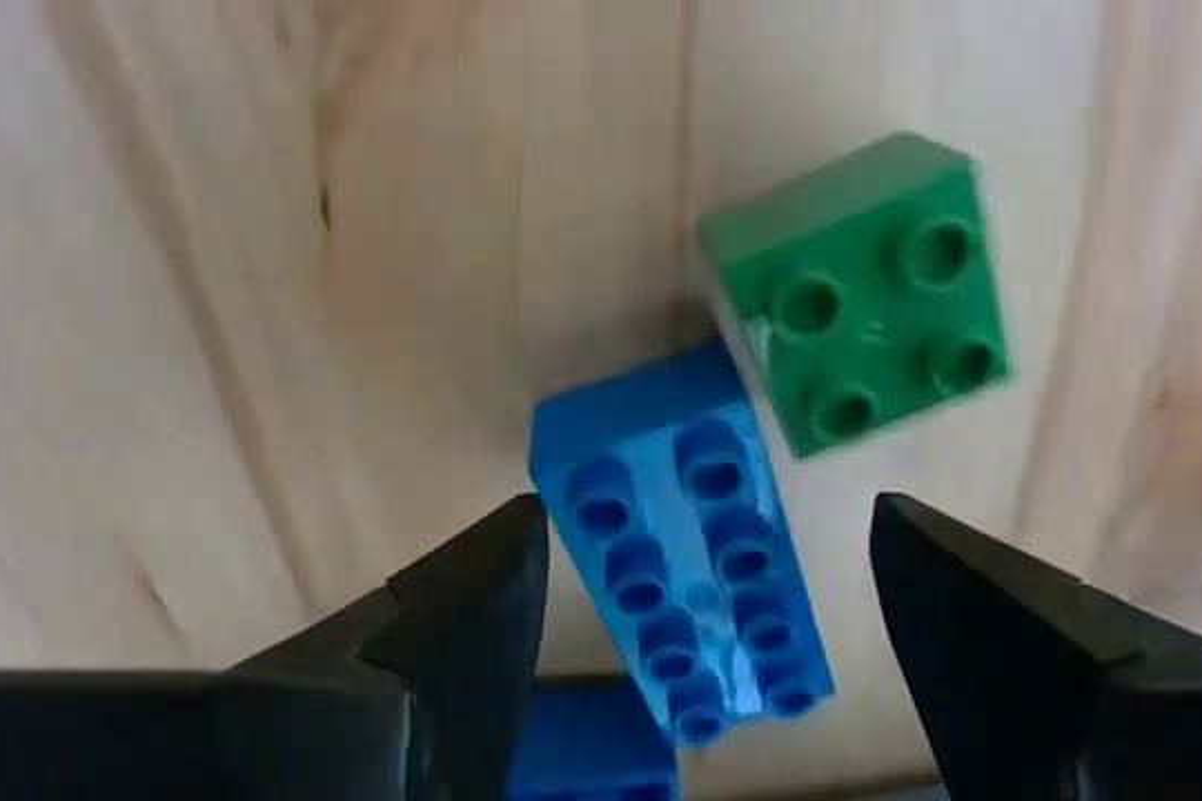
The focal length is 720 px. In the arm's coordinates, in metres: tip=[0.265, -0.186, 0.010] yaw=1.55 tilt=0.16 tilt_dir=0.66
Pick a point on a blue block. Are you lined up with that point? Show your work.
Blue block: at (684, 566)
Going straight down, the gripper lands at: (710, 526)
Error right in the image ≈ -0.005 m
Error up in the image ≈ -0.004 m
Image right, in the arm's axes = (cos(yaw), sin(yaw)) = (cos(1.55), sin(1.55)) = (0.021, 1.000)
Image up, in the arm's axes = (-sin(yaw), cos(yaw)) = (-1.000, 0.021)
Move = error right × image right + error up × image up = -0.005 × (0.021, 1.000) + (-0.004) × (-1.000, 0.021) = (0.004, -0.005) m
New position = tip + move = (0.265, -0.186) + (0.004, -0.005) = (0.269, -0.191) m
Length of the move = √(0.004² + (-0.005)²) = 0.006 m
Lined up (within 0.02 m)? 0.006 < 0.02, so yes
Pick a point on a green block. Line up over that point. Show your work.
Green block: at (864, 290)
Going straight down, the gripper lands at: (710, 526)
Error right in the image ≈ 0.015 m
Error up in the image ≈ 0.039 m
Image right, in the arm's axes = (cos(yaw), sin(yaw)) = (cos(1.55), sin(1.55)) = (0.021, 1.000)
Image up, in the arm's axes = (-sin(yaw), cos(yaw)) = (-1.000, 0.021)
Move = error right × image right + error up × image up = 0.015 × (0.021, 1.000) + 0.039 × (-1.000, 0.021) = (-0.039, 0.016) m
New position = tip + move = (0.265, -0.186) + (-0.039, 0.016) = (0.226, -0.170) m
Length of the move = √((-0.039)² + 0.016²) = 0.042 m
Lined up already (within 0.02 m)? 0.042 ≥ 0.02, so no
